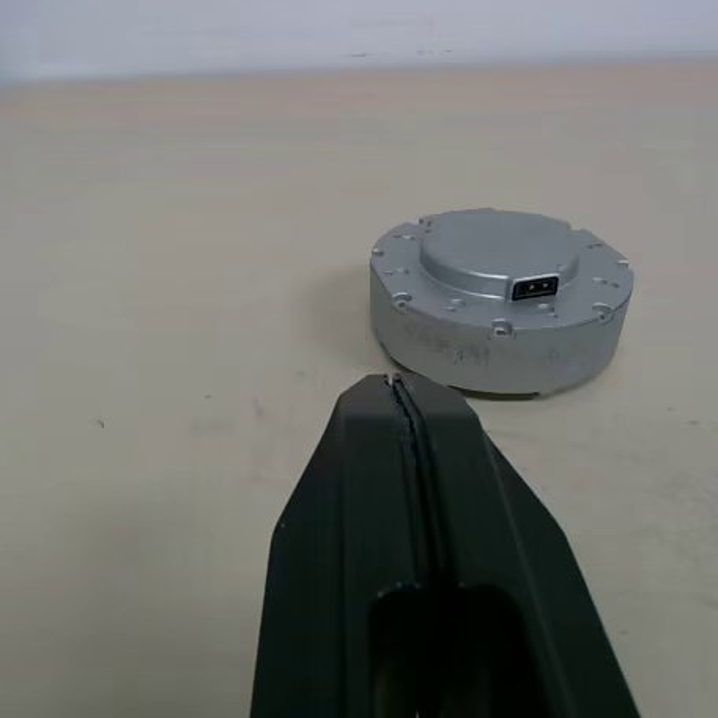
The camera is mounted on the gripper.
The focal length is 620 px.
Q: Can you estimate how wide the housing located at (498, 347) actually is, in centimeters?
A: 8.2 cm
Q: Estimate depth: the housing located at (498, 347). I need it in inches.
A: 7.3 in
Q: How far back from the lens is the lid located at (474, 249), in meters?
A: 0.207 m
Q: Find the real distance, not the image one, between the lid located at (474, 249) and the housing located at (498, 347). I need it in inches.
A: 1.5 in
